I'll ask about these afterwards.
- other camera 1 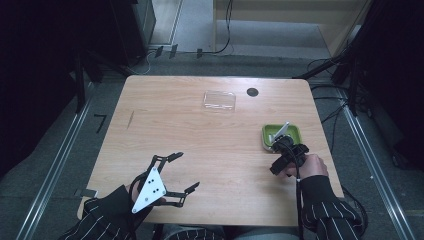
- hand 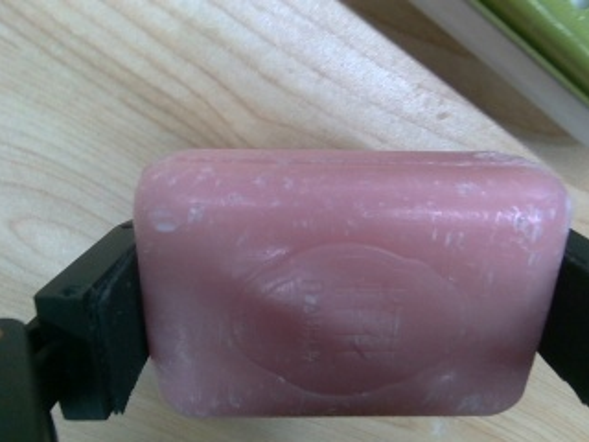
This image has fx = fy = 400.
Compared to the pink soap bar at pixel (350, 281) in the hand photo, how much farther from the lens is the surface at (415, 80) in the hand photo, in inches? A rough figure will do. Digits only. 2
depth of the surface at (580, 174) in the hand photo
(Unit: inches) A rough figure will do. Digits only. 5
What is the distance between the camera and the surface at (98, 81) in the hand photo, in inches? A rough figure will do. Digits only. 4
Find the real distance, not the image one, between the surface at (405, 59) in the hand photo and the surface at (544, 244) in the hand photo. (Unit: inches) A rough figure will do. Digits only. 3
